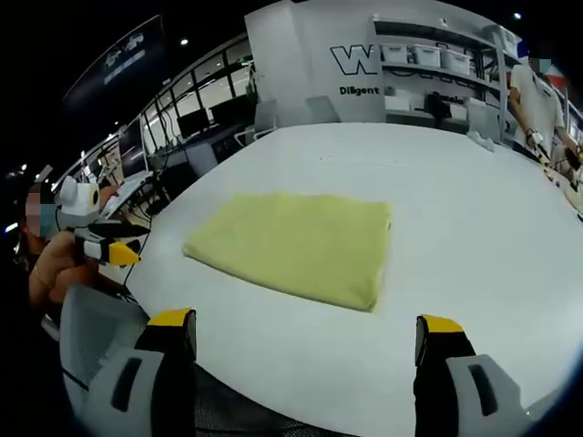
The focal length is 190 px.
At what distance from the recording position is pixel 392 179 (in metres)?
0.411

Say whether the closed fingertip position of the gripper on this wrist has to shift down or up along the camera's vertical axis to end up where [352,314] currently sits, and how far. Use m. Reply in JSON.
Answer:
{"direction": "down", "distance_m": 0.046}

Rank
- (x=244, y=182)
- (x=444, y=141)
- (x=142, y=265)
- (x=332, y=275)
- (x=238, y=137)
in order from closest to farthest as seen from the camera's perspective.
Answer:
(x=332, y=275)
(x=142, y=265)
(x=244, y=182)
(x=444, y=141)
(x=238, y=137)

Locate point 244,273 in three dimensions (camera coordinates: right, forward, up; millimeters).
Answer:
(-87, 279, -69)

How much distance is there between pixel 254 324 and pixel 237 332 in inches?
1.03

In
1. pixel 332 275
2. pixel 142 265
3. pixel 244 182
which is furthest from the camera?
pixel 244 182

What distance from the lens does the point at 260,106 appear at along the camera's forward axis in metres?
1.977

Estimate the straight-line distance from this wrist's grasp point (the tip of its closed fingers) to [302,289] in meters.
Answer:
0.117

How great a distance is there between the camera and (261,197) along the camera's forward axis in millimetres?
449

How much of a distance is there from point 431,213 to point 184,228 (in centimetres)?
55.5

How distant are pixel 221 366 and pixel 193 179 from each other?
2609mm

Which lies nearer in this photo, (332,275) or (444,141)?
(332,275)

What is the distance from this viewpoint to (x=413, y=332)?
166mm

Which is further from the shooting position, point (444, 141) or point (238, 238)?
point (444, 141)

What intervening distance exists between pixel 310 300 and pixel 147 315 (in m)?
0.295

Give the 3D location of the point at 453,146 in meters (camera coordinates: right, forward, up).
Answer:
(0.628, 0.560, 0.342)

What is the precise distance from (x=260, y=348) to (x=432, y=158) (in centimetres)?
65.3

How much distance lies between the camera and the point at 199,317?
0.753 ft

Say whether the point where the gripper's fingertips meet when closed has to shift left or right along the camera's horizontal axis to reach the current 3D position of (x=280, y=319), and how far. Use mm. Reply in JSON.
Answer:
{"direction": "left", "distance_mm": 38}

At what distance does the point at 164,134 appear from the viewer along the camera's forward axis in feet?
12.769

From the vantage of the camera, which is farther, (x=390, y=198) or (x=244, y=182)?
(x=244, y=182)

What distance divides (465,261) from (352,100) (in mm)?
2641

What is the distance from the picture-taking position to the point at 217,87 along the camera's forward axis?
285.4 cm

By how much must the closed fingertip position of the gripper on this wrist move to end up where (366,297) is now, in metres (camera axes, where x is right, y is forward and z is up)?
(0.068, 0.088, -0.029)

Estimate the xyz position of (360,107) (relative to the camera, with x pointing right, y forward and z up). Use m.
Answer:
(0.785, 2.141, 1.626)

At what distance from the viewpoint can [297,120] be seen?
2.322 m

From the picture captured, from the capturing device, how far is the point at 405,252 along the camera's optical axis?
0.253 metres
